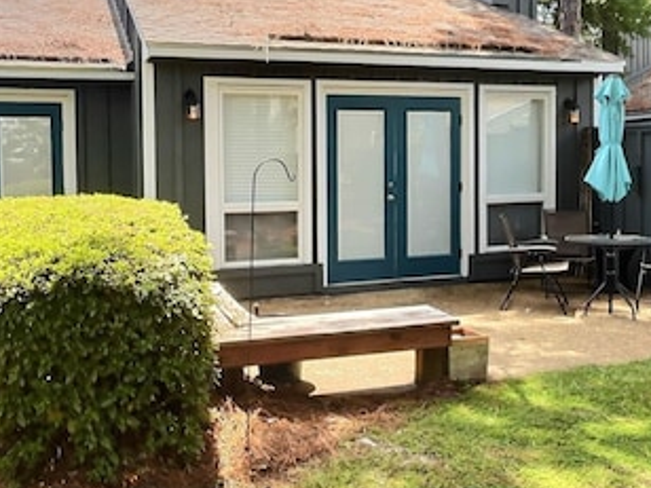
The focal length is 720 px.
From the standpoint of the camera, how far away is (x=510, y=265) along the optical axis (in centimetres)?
851

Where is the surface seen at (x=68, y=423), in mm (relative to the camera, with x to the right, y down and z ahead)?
(-1060, 731, 2992)

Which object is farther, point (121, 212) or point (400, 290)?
point (400, 290)

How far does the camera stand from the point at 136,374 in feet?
10.1

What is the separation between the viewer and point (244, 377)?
4435 mm

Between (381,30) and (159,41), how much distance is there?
8.47 feet

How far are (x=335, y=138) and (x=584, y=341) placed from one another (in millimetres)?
3228

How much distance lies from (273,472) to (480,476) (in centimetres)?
96

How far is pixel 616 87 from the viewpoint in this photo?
7185mm

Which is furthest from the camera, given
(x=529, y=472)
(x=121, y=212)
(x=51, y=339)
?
(x=121, y=212)

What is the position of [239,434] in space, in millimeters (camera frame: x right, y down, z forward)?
(-443, 962, 3755)

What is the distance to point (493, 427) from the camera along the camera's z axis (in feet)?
13.2

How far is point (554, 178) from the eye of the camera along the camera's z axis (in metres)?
8.56

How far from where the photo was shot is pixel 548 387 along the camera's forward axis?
469 centimetres

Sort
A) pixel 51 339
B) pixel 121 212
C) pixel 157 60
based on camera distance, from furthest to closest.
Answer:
pixel 157 60, pixel 121 212, pixel 51 339

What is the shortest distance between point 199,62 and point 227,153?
3.14 ft

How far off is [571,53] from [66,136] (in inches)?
232

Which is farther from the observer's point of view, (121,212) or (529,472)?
(121,212)

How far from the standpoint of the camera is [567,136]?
8.57 meters

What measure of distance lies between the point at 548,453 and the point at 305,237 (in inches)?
168

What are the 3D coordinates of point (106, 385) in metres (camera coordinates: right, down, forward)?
(-0.93, 0.59, 3.08)

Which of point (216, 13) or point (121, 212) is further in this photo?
point (216, 13)

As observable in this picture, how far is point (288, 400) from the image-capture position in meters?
4.35
